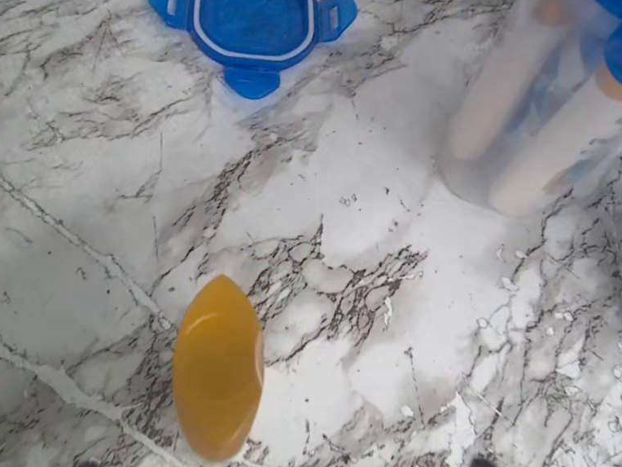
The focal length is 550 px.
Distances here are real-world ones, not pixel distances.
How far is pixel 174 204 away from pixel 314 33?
0.133m

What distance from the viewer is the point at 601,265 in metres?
0.308

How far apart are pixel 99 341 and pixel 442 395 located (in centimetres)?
15.6

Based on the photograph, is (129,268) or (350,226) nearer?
(129,268)

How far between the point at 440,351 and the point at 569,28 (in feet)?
0.474

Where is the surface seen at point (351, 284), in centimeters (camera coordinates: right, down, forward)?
(1.9, 2.2, 27.5)

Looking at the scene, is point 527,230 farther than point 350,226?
Yes

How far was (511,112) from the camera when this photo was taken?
9.76 inches

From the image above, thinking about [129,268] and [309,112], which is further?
[309,112]

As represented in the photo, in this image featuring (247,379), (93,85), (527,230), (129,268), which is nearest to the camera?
(247,379)

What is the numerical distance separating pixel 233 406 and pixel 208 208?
0.499 ft

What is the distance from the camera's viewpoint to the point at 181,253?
0.263 meters

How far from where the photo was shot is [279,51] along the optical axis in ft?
1.039

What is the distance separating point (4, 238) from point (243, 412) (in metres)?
0.174

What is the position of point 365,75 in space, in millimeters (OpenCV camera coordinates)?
(33, -90, 326)

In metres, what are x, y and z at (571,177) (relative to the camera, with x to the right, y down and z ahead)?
(0.124, -0.027, 0.271)

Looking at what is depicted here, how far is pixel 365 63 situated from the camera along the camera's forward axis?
12.99 inches

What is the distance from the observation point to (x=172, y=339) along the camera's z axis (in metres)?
0.248

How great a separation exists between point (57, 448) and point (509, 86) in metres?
0.238

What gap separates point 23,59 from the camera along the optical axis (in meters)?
0.283

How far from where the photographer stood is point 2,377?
227 millimetres

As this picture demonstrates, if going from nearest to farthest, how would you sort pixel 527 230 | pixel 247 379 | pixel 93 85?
pixel 247 379 → pixel 93 85 → pixel 527 230

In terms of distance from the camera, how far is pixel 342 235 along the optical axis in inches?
11.17
